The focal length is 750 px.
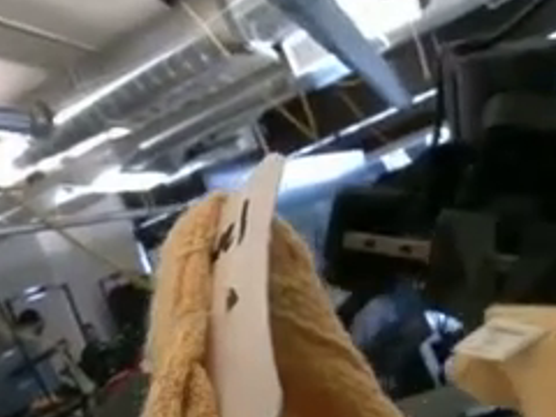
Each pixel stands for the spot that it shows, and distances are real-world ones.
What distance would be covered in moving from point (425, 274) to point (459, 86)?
0.12 metres

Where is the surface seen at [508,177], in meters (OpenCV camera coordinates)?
(0.121, -0.016, 0.454)

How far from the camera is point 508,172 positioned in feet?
1.49

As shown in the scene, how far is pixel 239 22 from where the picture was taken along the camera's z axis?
162.51 inches

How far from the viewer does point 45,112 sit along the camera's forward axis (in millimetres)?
4204

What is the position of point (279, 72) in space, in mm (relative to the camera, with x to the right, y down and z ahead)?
(-22, -807, 4710)

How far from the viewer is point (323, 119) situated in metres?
4.86

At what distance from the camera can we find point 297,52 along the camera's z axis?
4699 mm

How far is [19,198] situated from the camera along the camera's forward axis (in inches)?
184.68

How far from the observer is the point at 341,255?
1.503 feet

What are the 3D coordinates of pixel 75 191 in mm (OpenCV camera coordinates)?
(-1335, -123, 4839)

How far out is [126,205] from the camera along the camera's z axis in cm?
498.8

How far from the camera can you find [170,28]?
418.9cm

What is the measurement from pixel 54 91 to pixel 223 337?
4395mm

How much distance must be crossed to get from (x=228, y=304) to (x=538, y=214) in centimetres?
38.2
